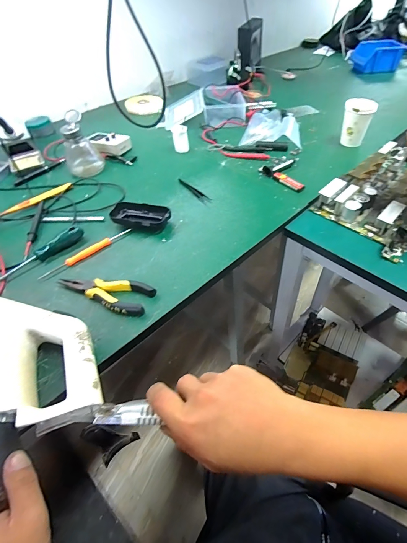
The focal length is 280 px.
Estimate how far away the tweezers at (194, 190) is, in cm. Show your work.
Edges: (178, 178), (208, 201)
Physical span across the line of sight ≈ 8.0 cm
Span in the image = √((208 - 178)² + (201 - 178)²) = 38 px
Distance = focal length · physical span / span in the image = 280 · 8.0 / 38 = 58.9 cm
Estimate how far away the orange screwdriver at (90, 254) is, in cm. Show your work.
Edges: (38, 279), (131, 230)
Physical span across the line of sight ≈ 18.0 cm
Span in the image = √((131 - 38)² + (279 - 230)²) = 105 px
Distance = focal length · physical span / span in the image = 280 · 18.0 / 105 = 48.0 cm
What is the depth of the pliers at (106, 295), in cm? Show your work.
Edges: (59, 284), (156, 295)
Physical span across the line of sight ≈ 14.6 cm
Span in the image = √((156 - 59)² + (295 - 284)²) = 98 px
Distance = focal length · physical span / span in the image = 280 · 14.6 / 98 = 41.7 cm
